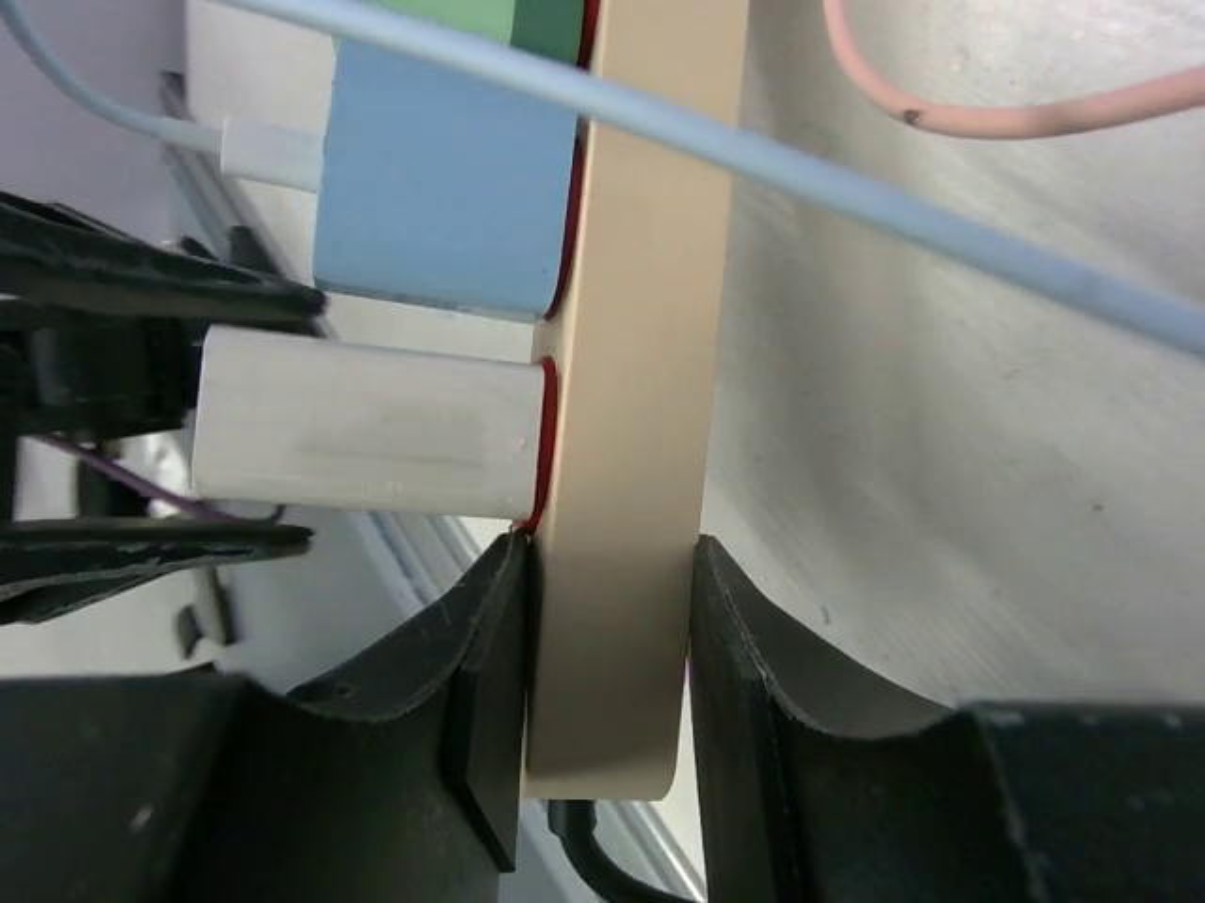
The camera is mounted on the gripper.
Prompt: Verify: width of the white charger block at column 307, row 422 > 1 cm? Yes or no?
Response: Yes

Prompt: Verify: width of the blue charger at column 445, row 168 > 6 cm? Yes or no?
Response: No

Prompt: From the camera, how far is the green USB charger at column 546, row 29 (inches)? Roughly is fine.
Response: 5 in

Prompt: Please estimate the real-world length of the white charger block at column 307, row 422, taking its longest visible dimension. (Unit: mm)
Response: 56 mm

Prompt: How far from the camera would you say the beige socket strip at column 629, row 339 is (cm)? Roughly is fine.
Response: 13 cm

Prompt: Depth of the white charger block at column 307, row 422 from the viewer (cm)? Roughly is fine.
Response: 12 cm

